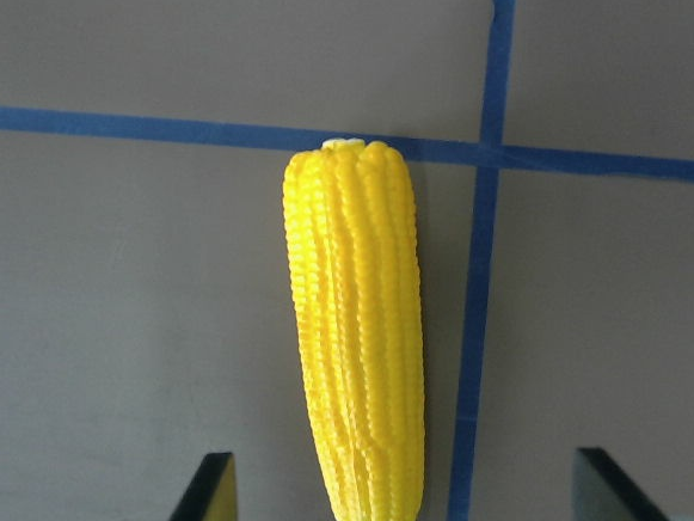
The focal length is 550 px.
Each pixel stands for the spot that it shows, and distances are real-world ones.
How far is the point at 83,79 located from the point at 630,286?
Approximately 25.0 cm.
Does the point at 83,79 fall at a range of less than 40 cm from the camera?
Yes
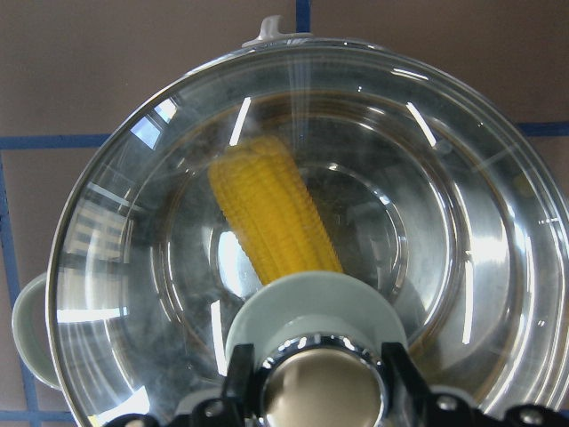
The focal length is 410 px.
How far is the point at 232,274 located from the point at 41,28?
Approximately 22.8 cm.
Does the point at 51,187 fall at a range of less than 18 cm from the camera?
No
